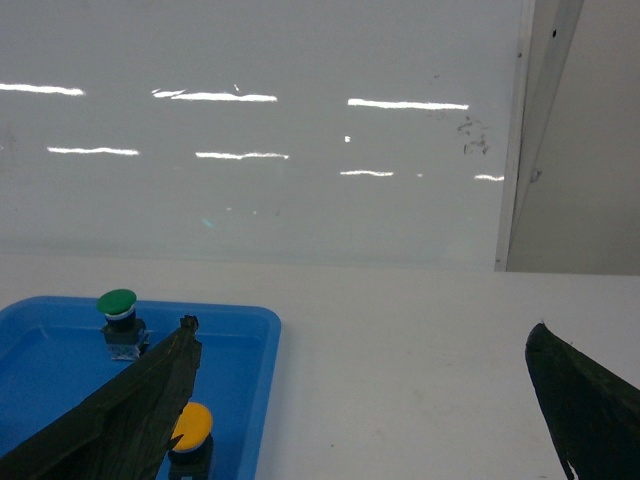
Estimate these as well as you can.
sideways + vertical offset from gripper axis to the yellow button
Answer: left 10.7 cm, down 18.5 cm
How far is the yellow button beyond where the jaws currently end, along the gripper axis?
Answer: 11.1 cm
